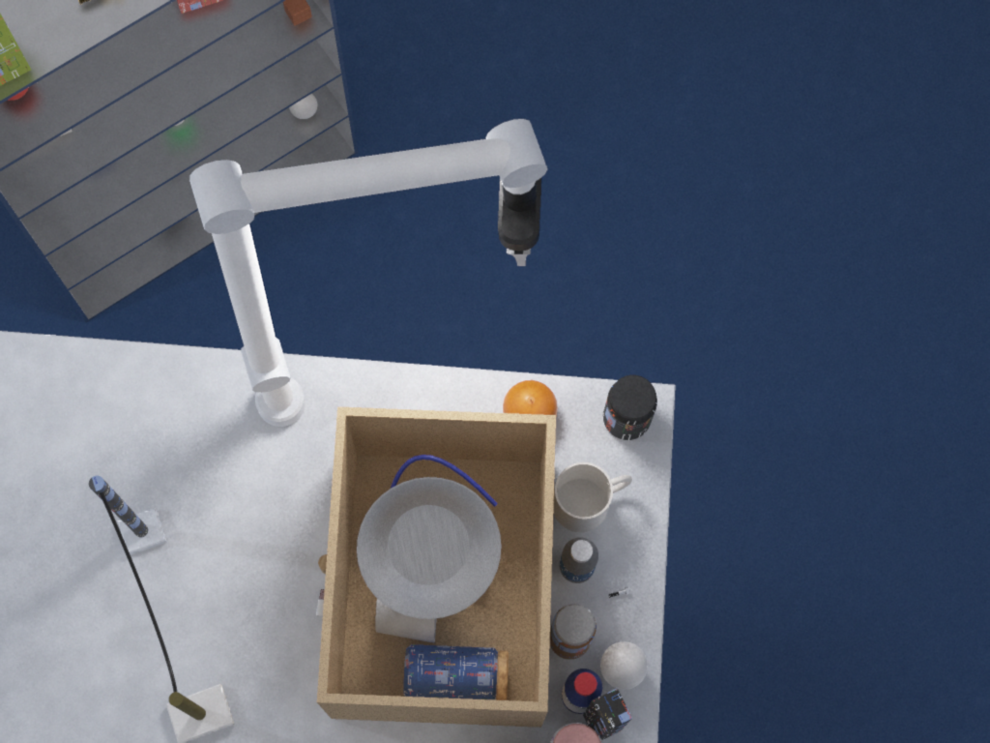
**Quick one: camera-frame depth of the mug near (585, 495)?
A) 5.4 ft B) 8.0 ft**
B)

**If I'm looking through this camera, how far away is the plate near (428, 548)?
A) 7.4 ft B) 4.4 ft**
A)

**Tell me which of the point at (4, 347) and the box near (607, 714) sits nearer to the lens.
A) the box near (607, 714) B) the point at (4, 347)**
A)

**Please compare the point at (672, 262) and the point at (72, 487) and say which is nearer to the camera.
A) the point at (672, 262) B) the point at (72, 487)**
B)

